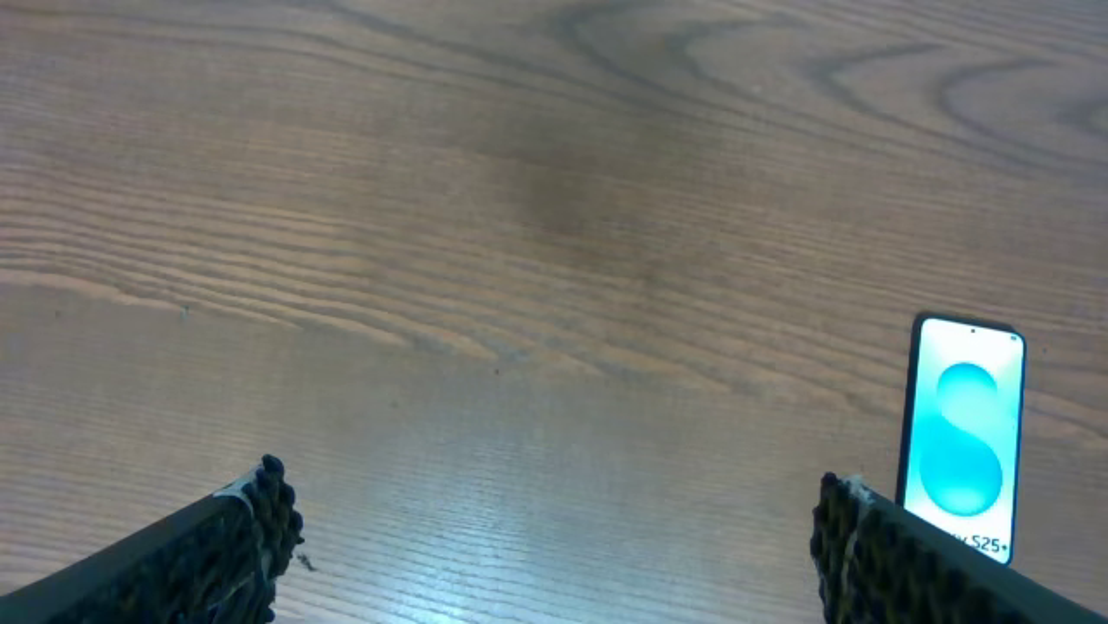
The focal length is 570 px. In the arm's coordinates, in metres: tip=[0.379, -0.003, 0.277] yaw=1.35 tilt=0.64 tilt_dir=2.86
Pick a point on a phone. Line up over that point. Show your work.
Phone: pixel (963, 404)
Spot straight below the gripper: (536, 439)
Offset right in the image ≈ 0.290 m
Offset up in the image ≈ 0.024 m
Image right, in the arm's axes = (cos(yaw), sin(yaw)) = (cos(1.35), sin(1.35)) = (0.219, 0.976)
Image up, in the arm's axes = (-sin(yaw), cos(yaw)) = (-0.976, 0.219)
Move = offset right * image right + offset up * image up = 0.290 * (0.219, 0.976) + 0.024 * (-0.976, 0.219) = (0.040, 0.288) m
Target = tip + move = (0.379, -0.003) + (0.040, 0.288) = (0.419, 0.285) m
Length of the move = sqrt(0.040^2 + 0.288^2) = 0.291 m
Lined up before the move (within 0.02 m)? 0.291 >= 0.02, so no
